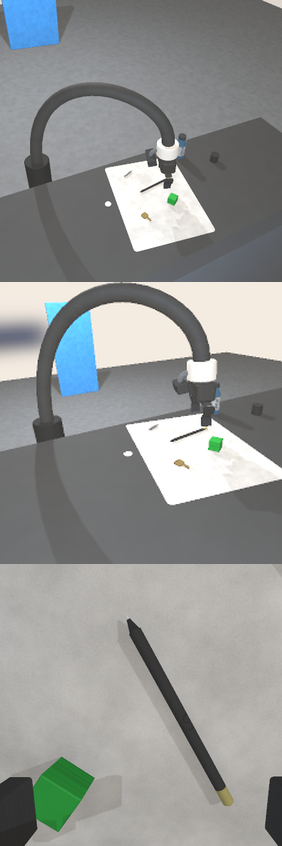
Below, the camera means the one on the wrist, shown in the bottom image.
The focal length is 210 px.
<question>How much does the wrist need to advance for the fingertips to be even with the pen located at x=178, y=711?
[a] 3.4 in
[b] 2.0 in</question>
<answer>[b]</answer>
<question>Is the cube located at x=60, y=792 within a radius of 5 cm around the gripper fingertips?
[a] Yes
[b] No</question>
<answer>[b]</answer>
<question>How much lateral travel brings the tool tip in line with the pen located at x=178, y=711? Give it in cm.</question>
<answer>1.7 cm to the right</answer>
